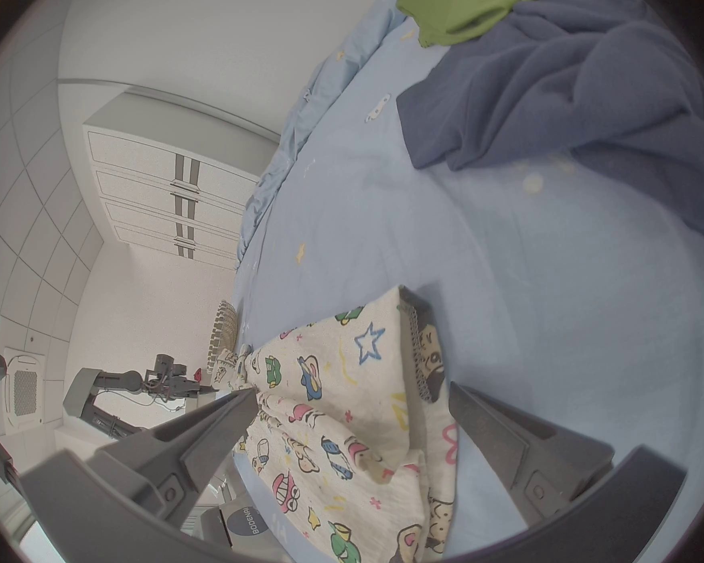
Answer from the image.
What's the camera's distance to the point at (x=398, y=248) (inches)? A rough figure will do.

6 in or so.

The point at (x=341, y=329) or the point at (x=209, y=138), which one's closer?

The point at (x=341, y=329) is nearer the lens.

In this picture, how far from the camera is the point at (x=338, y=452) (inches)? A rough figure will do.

The camera is 4 in from the point at (x=338, y=452).

